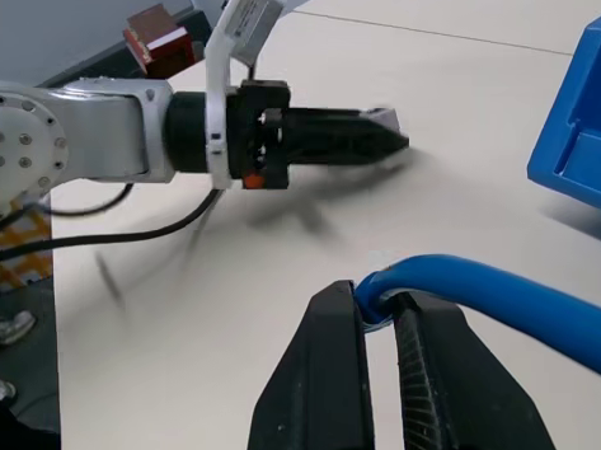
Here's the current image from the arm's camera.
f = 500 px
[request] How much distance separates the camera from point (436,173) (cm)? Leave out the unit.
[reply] 29.4
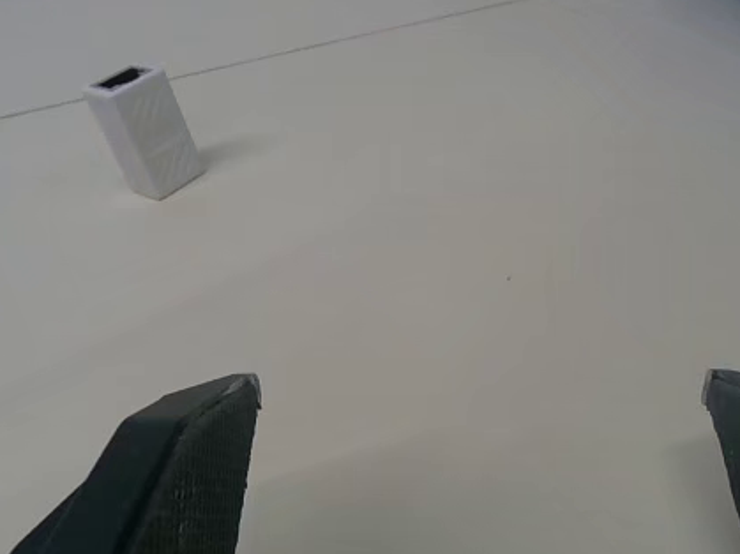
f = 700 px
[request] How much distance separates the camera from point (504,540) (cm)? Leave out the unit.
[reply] 10.8
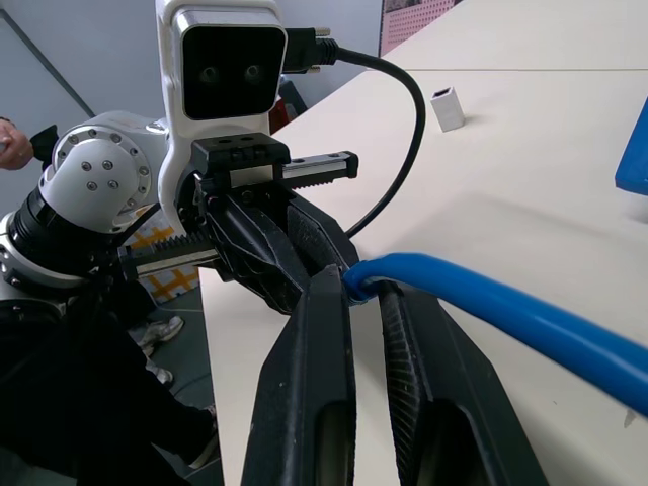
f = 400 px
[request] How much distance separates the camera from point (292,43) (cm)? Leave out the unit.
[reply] 16.5
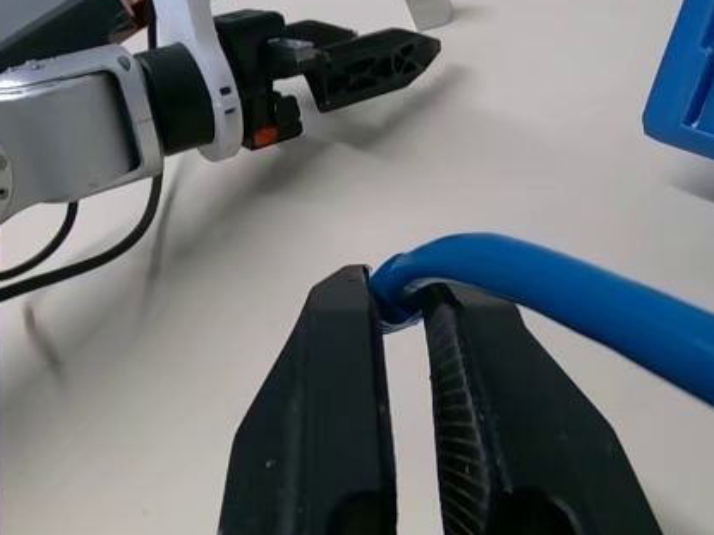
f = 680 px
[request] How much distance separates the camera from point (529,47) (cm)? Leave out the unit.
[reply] 31.2
